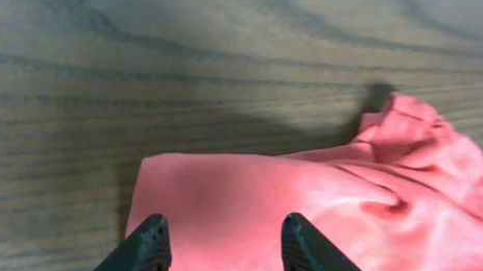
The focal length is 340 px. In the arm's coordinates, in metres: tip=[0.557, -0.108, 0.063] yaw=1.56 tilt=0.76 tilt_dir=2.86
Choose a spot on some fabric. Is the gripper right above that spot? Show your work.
Fabric: pixel (396, 193)
Spot straight below the gripper: (196, 222)
Offset right in the picture ≈ 0.094 m
Offset up in the picture ≈ 0.013 m
Picture right, in the arm's axes = (cos(yaw), sin(yaw)) = (cos(1.56), sin(1.56)) = (0.011, 1.000)
Picture up, in the arm's axes = (-sin(yaw), cos(yaw)) = (-1.000, 0.011)
Move = offset right × picture right + offset up × picture up = 0.094 × (0.011, 1.000) + 0.013 × (-1.000, 0.011) = (-0.012, 0.094) m
New position = tip + move = (0.557, -0.108) + (-0.012, 0.094) = (0.545, -0.014) m
Distance to move = √((-0.012)² + 0.094²) = 0.095 m
Lined up (within 0.02 m)? 0.095 ≥ 0.02, so no
